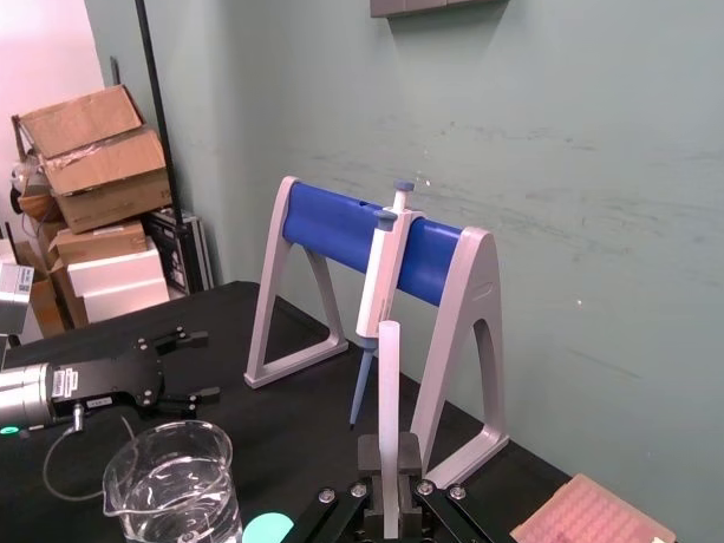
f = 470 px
**Question:** Which is further into the scene, the point at (5, 419) or the point at (171, 263)?
**Answer:** point at (171, 263)

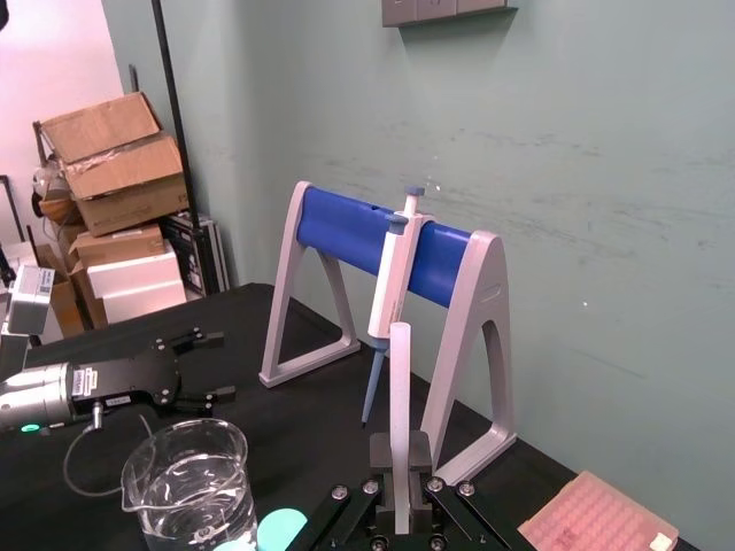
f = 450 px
**Question:** Which is further into the scene, the point at (480, 98) or the point at (13, 332)?
**Answer:** point at (480, 98)

